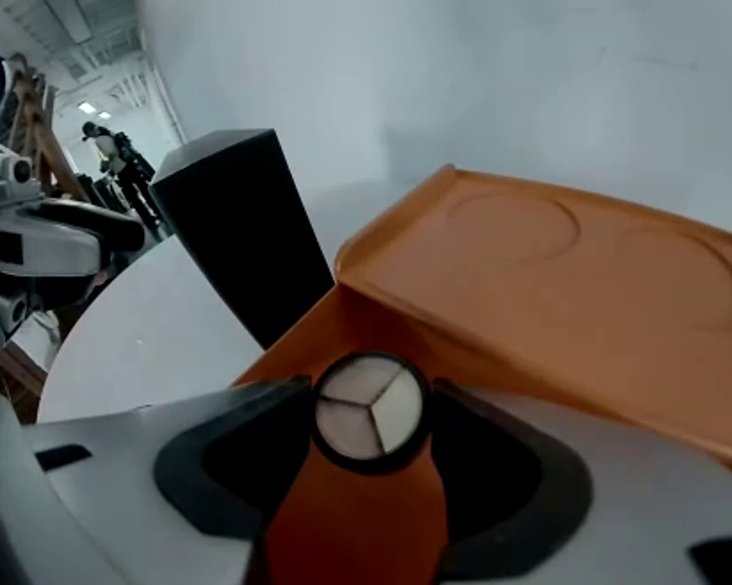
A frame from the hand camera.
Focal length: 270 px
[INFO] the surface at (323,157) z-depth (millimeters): 556
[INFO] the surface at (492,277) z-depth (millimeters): 127
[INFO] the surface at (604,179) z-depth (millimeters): 192
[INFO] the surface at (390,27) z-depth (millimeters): 240
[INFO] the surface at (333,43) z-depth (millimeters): 317
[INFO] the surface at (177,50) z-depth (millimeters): 910
